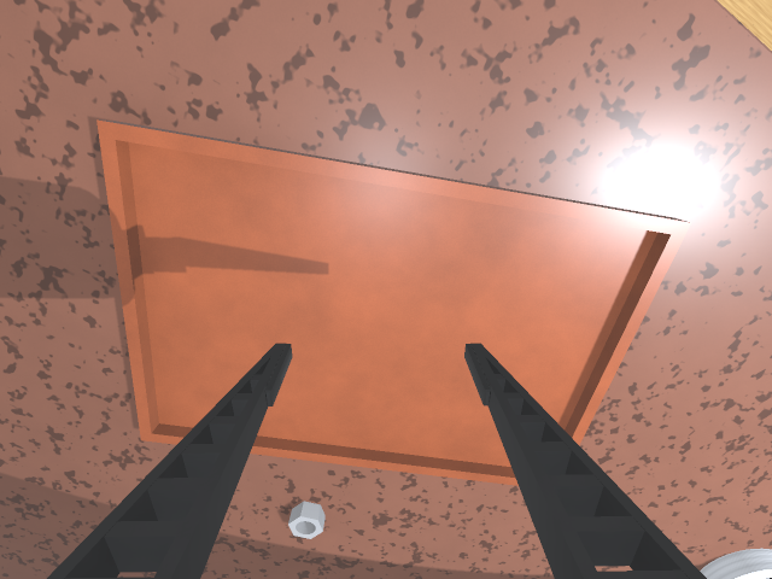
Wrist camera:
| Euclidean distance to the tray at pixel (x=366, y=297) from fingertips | 83 mm |
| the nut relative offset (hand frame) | left 61 mm / down 206 mm / forward 79 mm |
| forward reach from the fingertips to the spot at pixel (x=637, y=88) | 80 mm |
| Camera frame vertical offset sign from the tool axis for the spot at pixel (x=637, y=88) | up |
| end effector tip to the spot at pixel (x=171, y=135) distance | 151 mm |
